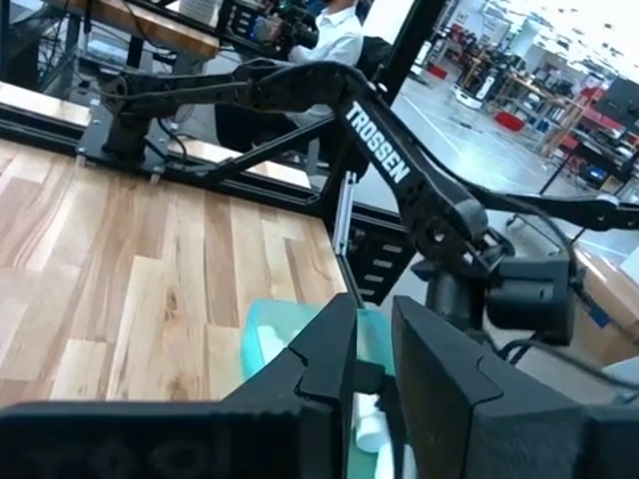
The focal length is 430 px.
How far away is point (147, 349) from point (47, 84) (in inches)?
89.27

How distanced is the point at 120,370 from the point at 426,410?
42.4 centimetres

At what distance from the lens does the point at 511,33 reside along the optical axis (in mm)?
5127

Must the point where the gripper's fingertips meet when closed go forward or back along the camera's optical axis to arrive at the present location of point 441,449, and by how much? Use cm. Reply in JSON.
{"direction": "back", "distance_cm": 4.1}

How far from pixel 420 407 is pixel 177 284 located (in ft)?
1.681

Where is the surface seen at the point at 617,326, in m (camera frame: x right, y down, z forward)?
(1.774, 0.519, 2.471)

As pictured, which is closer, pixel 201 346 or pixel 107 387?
pixel 107 387

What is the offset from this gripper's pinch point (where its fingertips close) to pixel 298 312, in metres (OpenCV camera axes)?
(-0.039, 0.066, 0.407)

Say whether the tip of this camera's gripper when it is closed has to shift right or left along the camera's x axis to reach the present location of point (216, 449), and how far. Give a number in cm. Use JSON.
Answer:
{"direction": "left", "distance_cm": 2.3}

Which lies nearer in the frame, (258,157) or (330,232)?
(258,157)

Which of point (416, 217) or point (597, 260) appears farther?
point (597, 260)

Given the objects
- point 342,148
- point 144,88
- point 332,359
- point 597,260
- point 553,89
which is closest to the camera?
point 332,359

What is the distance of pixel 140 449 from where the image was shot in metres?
0.036

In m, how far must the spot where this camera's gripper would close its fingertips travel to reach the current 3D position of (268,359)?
0.369

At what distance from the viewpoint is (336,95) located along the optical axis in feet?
1.458

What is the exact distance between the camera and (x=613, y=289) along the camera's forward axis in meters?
2.577

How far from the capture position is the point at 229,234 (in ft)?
2.228

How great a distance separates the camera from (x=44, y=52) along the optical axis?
2196 mm

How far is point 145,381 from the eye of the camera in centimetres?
42.9

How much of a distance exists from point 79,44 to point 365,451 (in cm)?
298.9

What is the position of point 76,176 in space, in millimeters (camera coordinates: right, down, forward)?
(-354, -92, 642)

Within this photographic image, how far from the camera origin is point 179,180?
0.734 m

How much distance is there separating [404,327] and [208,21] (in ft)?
6.226

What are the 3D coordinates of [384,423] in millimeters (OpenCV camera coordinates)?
(66, 189, 437)

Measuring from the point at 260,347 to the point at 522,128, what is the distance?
5.640 metres

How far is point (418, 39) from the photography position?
2.190 ft

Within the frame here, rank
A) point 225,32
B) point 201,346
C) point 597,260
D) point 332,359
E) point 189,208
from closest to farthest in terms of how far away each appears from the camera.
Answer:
point 332,359 < point 201,346 < point 189,208 < point 225,32 < point 597,260
